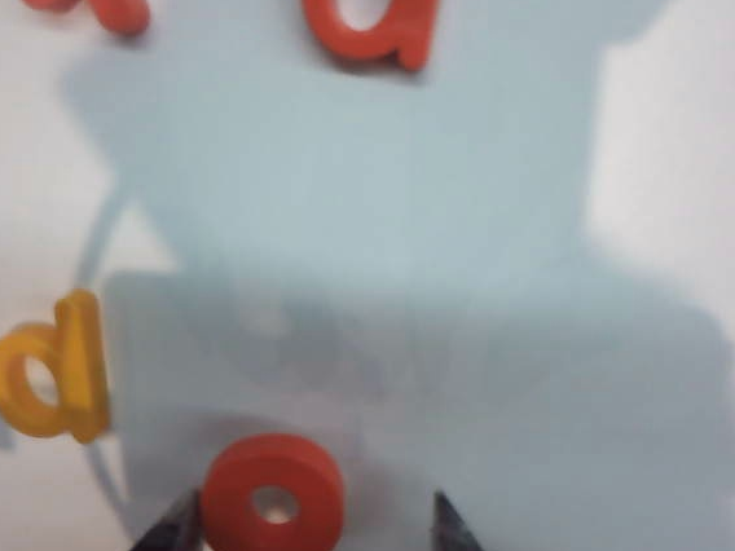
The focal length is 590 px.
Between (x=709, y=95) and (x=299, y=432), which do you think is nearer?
(x=709, y=95)

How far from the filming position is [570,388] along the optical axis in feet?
0.356

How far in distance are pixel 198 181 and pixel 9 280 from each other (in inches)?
1.80

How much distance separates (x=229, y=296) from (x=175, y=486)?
0.156 feet

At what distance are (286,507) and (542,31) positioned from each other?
0.337ft

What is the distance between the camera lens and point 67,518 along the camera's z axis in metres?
0.136

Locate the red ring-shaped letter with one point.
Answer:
[274, 503]

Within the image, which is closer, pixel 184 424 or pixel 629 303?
pixel 629 303

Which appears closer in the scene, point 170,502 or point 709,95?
point 709,95

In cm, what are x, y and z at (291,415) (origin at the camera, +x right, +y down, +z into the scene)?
(-1.5, 2.8, 11.9)

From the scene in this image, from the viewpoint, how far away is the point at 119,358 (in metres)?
0.120

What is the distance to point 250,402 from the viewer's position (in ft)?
0.390

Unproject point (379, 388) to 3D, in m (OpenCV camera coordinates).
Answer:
(0.002, 0.022, 0.114)

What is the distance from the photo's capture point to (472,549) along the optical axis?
8.3 centimetres

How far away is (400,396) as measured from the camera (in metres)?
0.114

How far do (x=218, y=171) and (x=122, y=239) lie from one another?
2.4 centimetres

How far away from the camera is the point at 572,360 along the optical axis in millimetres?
107

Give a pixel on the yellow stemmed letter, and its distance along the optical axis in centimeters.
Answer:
(51, 367), 11.8 centimeters

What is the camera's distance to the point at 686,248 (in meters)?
0.098
